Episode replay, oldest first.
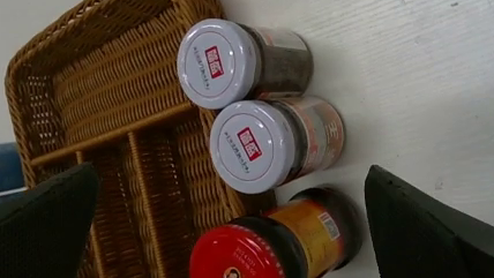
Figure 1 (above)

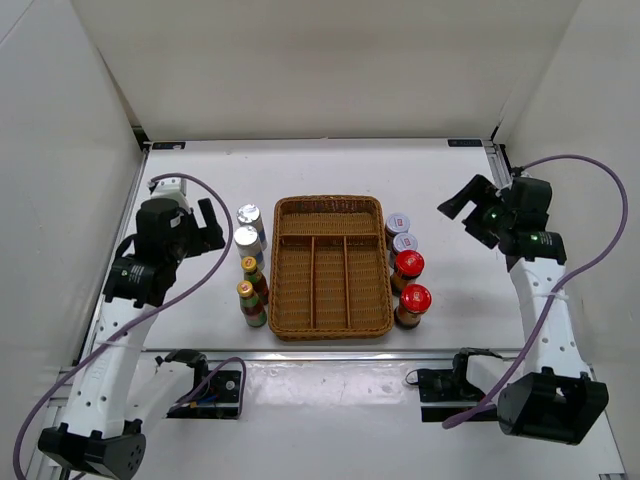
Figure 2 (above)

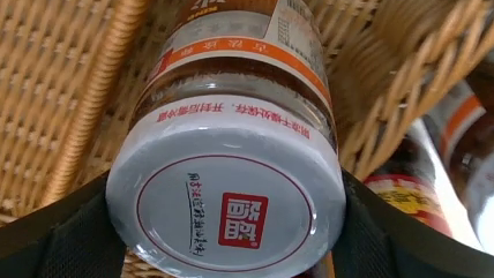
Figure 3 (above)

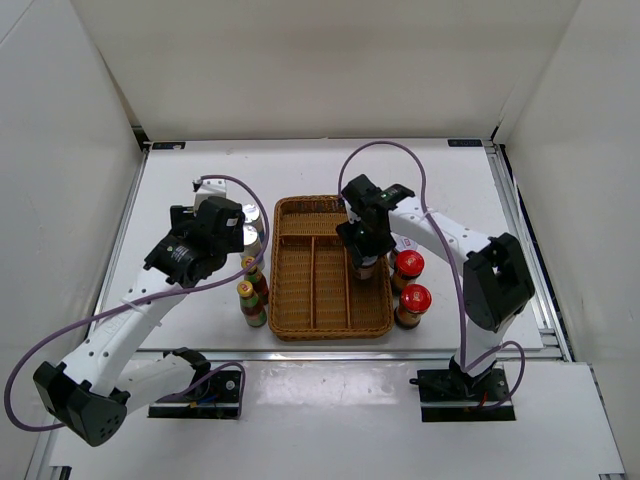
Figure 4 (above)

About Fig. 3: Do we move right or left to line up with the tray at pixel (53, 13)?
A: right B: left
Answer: B
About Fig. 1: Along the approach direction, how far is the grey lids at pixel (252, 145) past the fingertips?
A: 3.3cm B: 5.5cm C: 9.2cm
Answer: C
